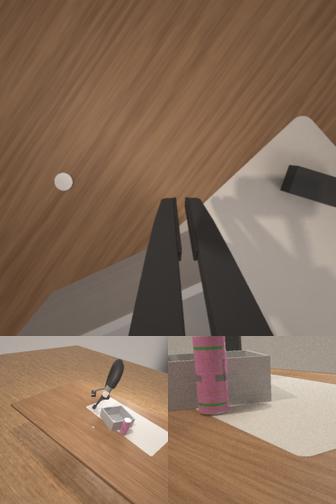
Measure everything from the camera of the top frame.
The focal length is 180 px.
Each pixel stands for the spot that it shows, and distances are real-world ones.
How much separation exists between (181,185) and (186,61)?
5.47 inches

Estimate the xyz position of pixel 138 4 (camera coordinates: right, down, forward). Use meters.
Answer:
(-0.032, -0.178, 0.198)

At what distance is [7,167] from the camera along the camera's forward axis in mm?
213

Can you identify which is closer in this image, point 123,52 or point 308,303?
point 123,52

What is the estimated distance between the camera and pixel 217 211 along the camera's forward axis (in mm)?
216

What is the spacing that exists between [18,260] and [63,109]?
191 mm

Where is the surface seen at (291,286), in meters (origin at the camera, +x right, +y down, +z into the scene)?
(0.151, 0.144, 0.223)

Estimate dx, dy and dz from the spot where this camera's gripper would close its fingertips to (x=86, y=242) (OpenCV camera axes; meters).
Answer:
(-0.106, 0.071, 0.116)

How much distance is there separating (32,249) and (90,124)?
0.544 feet

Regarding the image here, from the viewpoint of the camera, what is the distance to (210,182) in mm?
214

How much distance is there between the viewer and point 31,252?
0.221 meters

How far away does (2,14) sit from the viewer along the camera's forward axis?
0.654ft

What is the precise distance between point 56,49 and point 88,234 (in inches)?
8.38

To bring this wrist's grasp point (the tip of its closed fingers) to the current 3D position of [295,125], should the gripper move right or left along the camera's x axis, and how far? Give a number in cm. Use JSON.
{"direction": "right", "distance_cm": 13.8}

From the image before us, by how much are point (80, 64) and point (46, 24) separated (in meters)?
0.056

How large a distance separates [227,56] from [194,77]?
0.139 ft

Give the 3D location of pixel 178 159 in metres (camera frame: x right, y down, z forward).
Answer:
(0.012, -0.009, 0.212)

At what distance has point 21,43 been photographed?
202 millimetres

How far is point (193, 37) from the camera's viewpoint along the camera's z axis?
201 mm

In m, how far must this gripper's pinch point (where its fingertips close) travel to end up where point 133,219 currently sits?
0.131

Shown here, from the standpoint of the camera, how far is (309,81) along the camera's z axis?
0.671 ft

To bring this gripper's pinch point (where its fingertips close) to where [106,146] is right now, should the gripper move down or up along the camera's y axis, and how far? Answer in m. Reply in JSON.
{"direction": "up", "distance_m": 0.044}

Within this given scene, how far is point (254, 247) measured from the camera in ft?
0.720
